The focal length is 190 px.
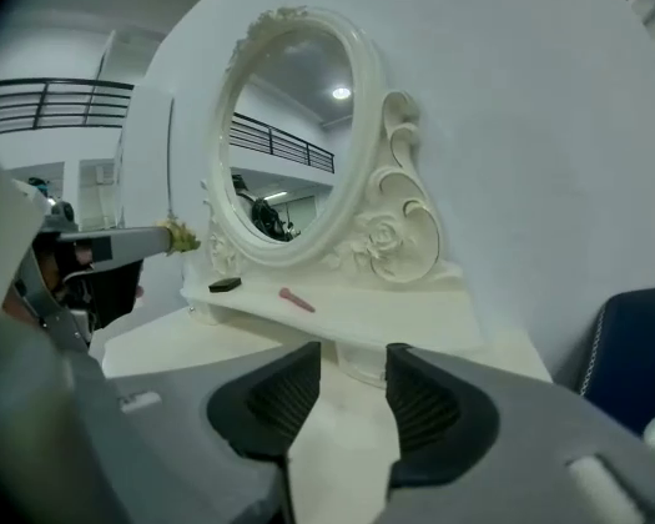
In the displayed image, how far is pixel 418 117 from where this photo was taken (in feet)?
0.738

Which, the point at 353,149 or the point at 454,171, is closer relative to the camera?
the point at 454,171

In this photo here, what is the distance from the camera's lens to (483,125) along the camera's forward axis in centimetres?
18.0

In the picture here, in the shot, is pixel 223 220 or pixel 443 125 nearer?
pixel 443 125

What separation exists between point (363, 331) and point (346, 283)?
5.80 inches

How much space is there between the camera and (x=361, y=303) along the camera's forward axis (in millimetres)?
286

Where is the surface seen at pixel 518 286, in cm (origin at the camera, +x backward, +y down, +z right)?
(-20.8, 4.5, 29.5)

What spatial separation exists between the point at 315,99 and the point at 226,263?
375.6cm

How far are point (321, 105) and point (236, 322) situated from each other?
3860 mm

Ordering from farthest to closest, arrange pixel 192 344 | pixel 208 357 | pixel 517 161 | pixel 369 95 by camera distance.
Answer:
pixel 192 344, pixel 208 357, pixel 369 95, pixel 517 161

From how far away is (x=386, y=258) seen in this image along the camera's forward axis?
286mm

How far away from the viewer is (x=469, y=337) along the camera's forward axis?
0.504 ft

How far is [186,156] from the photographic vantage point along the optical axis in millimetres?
635

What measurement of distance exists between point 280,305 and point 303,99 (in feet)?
13.084

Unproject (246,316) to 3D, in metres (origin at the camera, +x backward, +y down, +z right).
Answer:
(-0.499, 0.149, -0.222)

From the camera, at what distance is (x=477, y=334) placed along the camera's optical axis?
153 millimetres

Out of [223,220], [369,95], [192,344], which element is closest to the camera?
[369,95]

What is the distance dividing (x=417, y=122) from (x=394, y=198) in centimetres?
13.2

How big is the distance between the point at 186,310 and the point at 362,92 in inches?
31.96

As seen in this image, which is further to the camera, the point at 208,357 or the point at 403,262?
the point at 208,357

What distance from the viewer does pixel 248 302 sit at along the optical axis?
1.194 feet

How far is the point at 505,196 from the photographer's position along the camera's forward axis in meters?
0.192

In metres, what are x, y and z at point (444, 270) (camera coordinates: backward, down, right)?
(-0.249, 0.014, 0.174)
